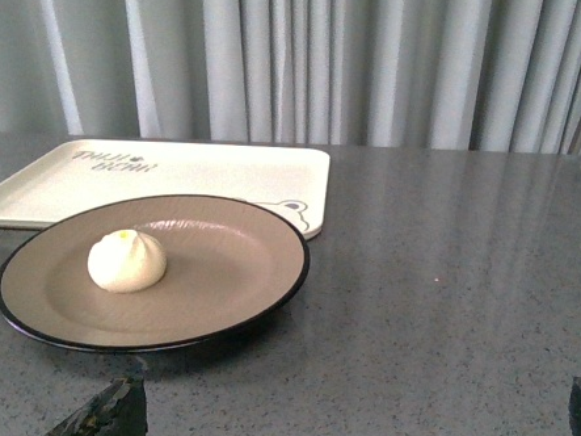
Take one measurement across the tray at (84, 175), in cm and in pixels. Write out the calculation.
Real size ≈ 37.6 cm
Opposite edges: (2, 182), (325, 193)
Size in pixels = √((325 − 2)² + (193 − 182)²) = 323 px
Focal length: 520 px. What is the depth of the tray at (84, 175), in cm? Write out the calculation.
Distance from the camera = focal length × real size ÷ size in pixels = 520 × 37.6 ÷ 323 = 60.5 cm
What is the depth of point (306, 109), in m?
0.788
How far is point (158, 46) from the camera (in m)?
0.731
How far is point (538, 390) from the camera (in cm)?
34.2
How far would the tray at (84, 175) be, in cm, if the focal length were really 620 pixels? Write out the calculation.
Distance from the camera = focal length × real size ÷ size in pixels = 620 × 37.6 ÷ 323 = 72.2 cm
